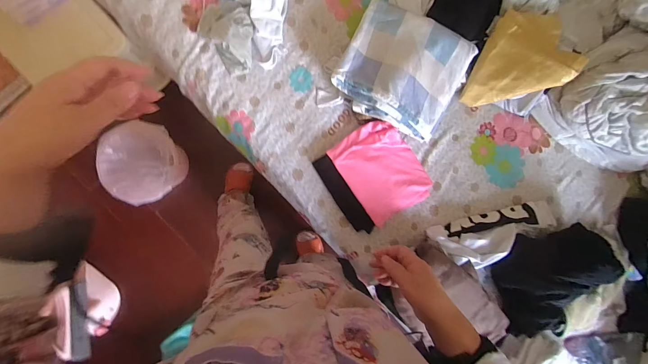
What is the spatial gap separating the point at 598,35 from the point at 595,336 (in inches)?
34.77

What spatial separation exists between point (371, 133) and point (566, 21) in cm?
63.3

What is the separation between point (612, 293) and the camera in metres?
0.948

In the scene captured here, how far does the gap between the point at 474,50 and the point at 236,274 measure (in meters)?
0.796

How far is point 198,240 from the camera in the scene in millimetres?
1315

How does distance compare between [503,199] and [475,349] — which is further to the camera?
[503,199]

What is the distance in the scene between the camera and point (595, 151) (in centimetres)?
93.3

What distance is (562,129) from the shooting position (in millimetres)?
919

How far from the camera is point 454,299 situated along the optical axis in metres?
0.777

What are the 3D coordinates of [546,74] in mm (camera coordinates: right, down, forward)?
(587, -284, 838)

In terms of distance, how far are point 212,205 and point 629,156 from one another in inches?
55.32

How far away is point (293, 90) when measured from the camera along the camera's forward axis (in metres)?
0.853

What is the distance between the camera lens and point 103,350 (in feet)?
3.614

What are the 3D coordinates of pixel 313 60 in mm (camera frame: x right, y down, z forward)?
(-27, -329, 858)

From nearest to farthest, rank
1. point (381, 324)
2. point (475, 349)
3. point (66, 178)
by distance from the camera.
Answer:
1. point (381, 324)
2. point (475, 349)
3. point (66, 178)

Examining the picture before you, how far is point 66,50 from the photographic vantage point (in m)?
0.870

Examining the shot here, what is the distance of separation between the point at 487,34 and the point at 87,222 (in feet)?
3.237

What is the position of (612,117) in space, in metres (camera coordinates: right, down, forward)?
(0.770, -0.172, 0.848)

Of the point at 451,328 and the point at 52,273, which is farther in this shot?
the point at 451,328

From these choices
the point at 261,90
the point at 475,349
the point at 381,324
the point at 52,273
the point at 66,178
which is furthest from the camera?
the point at 66,178

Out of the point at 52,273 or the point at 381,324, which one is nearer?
the point at 52,273

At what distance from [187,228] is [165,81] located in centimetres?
57.8

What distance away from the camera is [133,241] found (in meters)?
1.271
